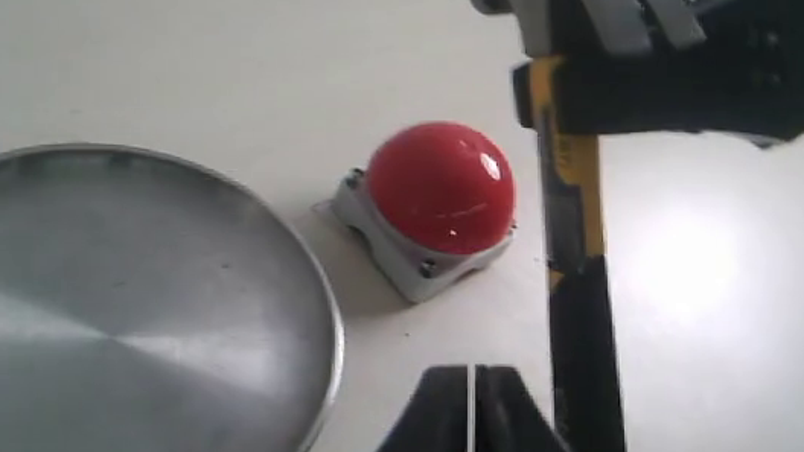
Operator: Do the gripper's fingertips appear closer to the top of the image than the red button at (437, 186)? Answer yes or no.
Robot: No.
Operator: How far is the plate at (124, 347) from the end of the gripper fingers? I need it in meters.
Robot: 0.266 m.
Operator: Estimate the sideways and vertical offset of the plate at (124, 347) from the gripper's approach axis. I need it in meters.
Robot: Left 0.154 m / down 0.098 m.
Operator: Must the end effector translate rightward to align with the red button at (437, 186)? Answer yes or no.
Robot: No.
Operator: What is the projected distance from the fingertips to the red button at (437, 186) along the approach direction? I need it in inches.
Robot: 11.2 in.
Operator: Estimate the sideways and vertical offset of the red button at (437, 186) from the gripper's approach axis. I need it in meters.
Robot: Left 0.019 m / down 0.053 m.
